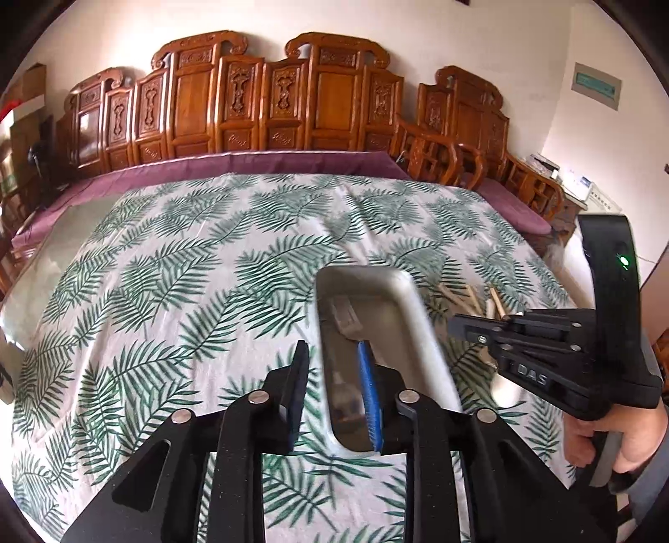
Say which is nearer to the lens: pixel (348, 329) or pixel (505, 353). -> Pixel (505, 353)
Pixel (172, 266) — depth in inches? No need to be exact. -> Approximately 13 in
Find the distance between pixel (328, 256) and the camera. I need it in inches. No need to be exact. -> Approximately 15 in
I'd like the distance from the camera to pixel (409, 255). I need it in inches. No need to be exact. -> Approximately 17 in
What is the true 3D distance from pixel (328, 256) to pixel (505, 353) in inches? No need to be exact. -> Approximately 12 in
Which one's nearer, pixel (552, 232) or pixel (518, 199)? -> Pixel (552, 232)
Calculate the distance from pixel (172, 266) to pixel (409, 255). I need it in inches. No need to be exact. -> Approximately 15 in
